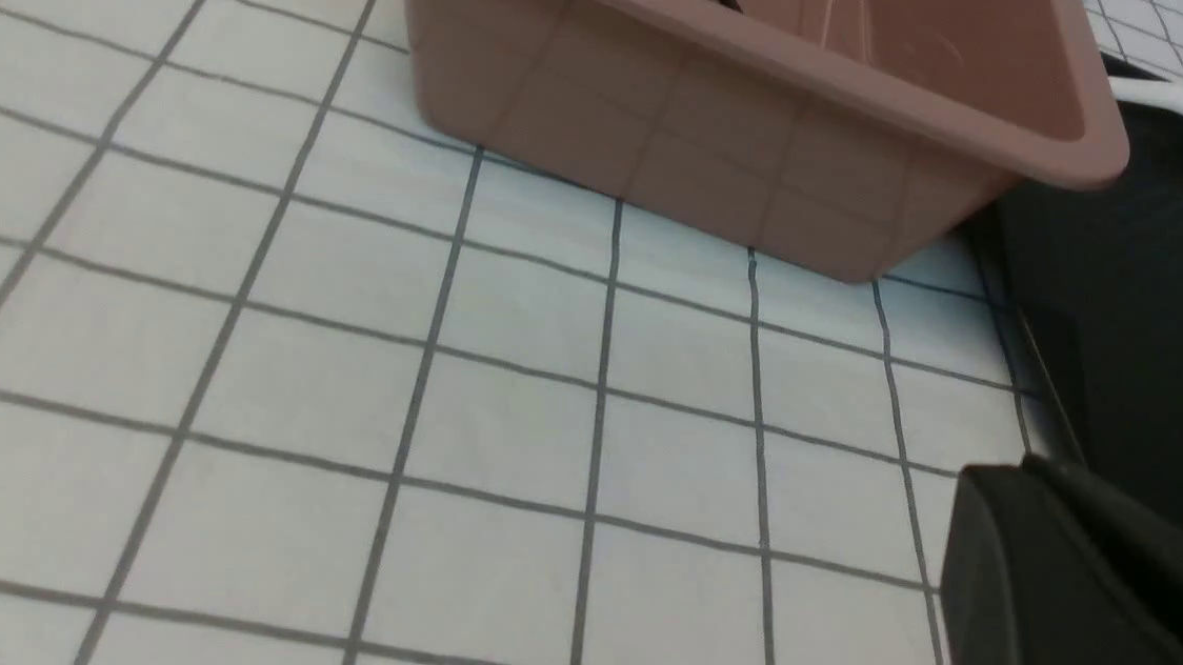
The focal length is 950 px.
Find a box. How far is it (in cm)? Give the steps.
Position in the image: (729, 128)
Edge pixels: (416, 94), (1110, 94)
Apparent span = 1110 - 416 = 694 px
Real span ≈ 21.1 cm
Depth = focal length * real span / apparent span = 950 * 21.1 / 694 = 28.9 cm
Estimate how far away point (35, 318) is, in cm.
22.3
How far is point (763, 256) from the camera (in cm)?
32.7
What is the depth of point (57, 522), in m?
0.197
